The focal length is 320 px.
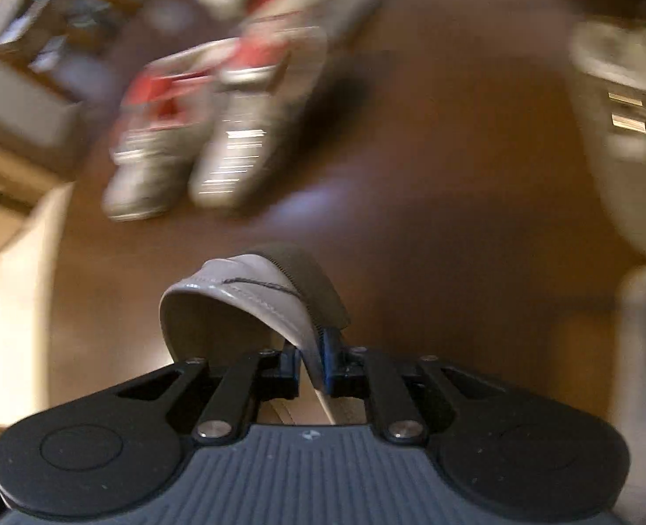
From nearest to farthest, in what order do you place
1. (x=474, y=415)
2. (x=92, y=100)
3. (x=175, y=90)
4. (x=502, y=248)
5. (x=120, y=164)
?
(x=474, y=415)
(x=502, y=248)
(x=175, y=90)
(x=120, y=164)
(x=92, y=100)

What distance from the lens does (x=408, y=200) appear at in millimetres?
297

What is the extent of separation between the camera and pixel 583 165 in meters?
0.232

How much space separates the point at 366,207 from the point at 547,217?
172 millimetres

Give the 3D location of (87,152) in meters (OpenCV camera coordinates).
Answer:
(-0.574, -0.269, 0.628)

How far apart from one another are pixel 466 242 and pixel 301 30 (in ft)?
0.907

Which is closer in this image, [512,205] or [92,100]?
[512,205]

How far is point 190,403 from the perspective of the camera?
0.233 feet

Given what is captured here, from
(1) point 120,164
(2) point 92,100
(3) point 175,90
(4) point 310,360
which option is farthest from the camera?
(2) point 92,100

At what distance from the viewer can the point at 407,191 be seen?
0.299 m

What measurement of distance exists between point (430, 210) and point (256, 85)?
24.5cm

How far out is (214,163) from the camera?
346 millimetres

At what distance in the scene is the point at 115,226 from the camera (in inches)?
18.93

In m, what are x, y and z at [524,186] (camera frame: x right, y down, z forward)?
(0.183, -0.068, 0.255)

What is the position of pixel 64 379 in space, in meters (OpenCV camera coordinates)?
(-0.506, 0.234, 0.472)

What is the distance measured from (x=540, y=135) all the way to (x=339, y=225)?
0.739 feet

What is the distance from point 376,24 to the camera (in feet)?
1.201

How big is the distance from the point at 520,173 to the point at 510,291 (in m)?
0.110

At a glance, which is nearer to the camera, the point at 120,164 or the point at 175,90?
the point at 175,90

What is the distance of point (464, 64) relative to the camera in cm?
30.3

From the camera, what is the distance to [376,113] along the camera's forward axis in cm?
33.2

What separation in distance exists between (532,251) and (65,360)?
0.750 m
